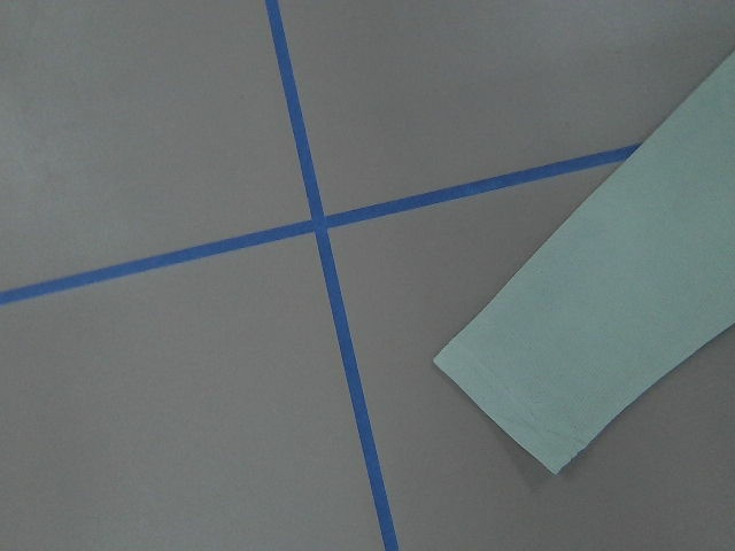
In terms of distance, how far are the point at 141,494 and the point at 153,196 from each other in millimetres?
225

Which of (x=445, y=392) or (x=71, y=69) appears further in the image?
(x=71, y=69)

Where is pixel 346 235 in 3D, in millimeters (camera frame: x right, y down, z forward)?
(-17, -33, 409)

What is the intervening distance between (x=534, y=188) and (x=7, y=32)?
448 mm

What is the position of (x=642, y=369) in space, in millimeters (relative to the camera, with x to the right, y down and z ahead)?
(201, 66, 390)

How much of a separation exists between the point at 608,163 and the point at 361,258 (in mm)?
203

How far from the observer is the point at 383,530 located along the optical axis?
15.16 inches

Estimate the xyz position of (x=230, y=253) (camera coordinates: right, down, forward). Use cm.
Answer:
(-10.6, -2.0, 41.0)

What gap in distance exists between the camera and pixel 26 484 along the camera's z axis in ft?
1.30

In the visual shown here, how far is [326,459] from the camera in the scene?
15.33 inches

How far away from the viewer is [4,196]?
423mm

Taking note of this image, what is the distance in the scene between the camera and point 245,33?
42.7cm

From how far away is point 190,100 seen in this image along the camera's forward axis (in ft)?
1.39

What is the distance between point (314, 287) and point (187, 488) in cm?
17.4

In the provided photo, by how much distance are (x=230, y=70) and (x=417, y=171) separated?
0.17 m

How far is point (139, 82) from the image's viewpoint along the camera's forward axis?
0.43 metres

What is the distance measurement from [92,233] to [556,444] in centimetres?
38.5

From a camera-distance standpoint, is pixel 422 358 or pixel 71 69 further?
pixel 71 69

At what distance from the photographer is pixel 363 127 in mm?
417

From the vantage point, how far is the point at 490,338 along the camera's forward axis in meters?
0.40
